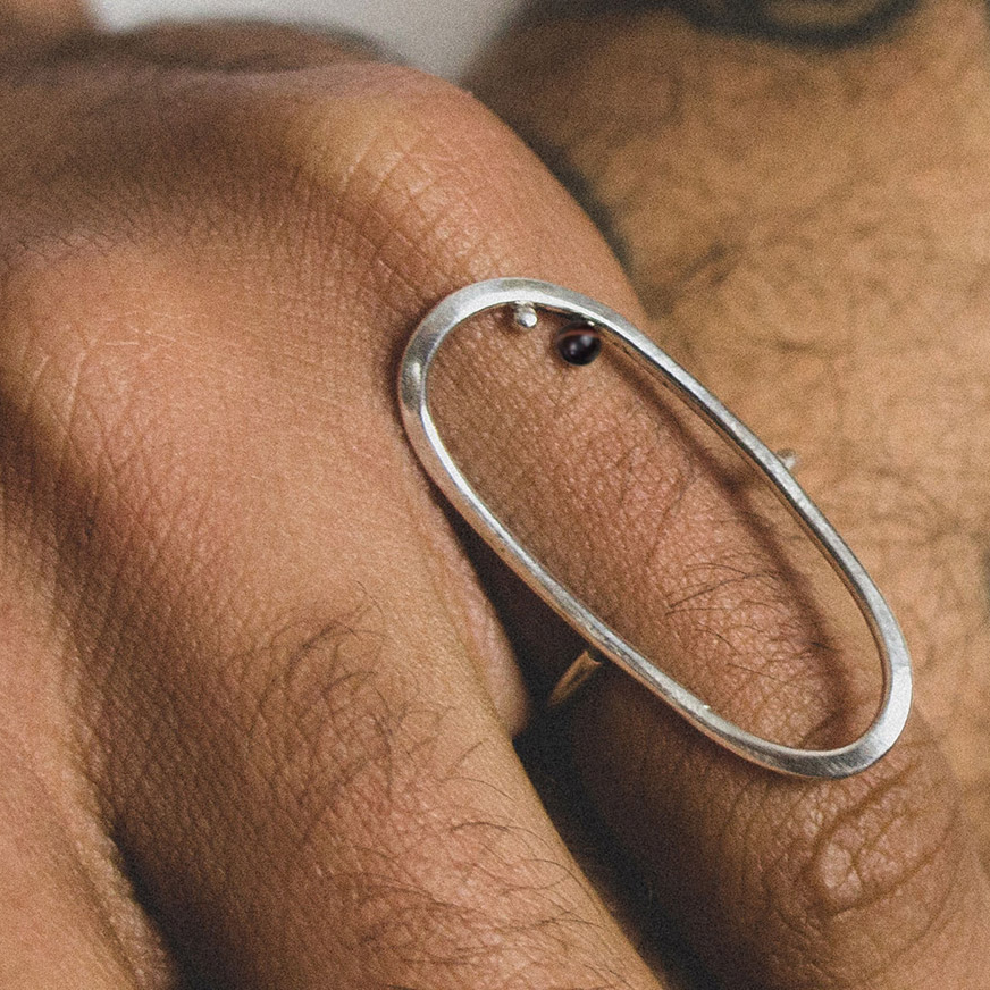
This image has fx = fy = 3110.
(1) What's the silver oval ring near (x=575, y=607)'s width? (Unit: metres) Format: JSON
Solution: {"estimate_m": 0.016}
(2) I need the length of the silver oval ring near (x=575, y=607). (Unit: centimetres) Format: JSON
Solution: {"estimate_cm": 3.9}
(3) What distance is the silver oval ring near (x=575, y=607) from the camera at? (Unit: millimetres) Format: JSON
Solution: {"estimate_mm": 189}
